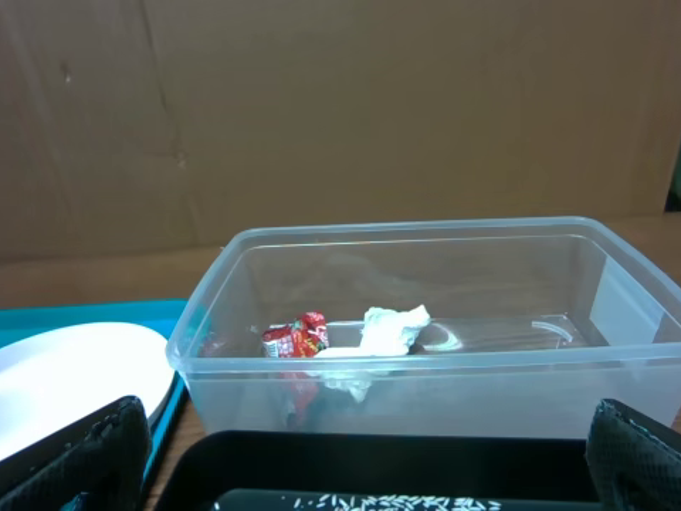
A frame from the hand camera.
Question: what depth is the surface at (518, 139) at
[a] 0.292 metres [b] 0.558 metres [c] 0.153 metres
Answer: b

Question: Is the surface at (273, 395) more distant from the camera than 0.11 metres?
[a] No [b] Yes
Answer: b

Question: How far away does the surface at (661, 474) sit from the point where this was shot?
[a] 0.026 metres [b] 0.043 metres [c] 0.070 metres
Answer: c

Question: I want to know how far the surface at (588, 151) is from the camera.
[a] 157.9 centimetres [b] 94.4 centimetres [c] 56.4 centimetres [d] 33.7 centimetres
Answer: c

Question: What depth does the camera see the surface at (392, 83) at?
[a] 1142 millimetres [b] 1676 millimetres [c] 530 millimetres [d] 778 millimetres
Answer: c

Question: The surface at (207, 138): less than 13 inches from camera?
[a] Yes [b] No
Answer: b

